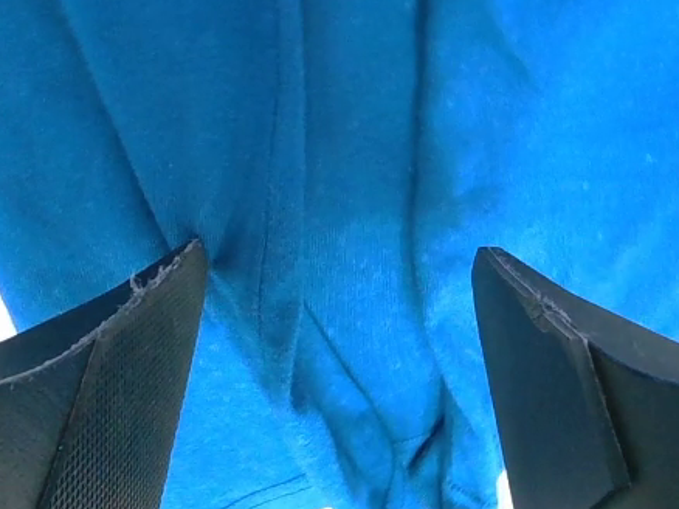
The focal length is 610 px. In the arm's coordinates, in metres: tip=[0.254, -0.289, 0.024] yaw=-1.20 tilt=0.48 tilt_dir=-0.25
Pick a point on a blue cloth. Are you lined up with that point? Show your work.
Blue cloth: at (361, 48)
Where the gripper would land: (331, 243)
Gap right in the picture: about 0.008 m
Gap up in the picture: about 0.049 m
Picture right, in the arm's axes = (cos(yaw), sin(yaw)) = (cos(-1.20), sin(-1.20)) = (0.362, -0.932)
Picture up, in the arm's axes = (-sin(yaw), cos(yaw)) = (0.932, 0.362)
Move = gap right * picture right + gap up * picture up = 0.008 * (0.362, -0.932) + 0.049 * (0.932, 0.362) = (0.049, 0.010) m
New position = tip + move = (0.254, -0.289) + (0.049, 0.010) = (0.303, -0.279) m
Length of the move = sqrt(0.049^2 + 0.010^2) = 0.050 m
Lined up (within 0.02 m)? 0.050 >= 0.02, so no
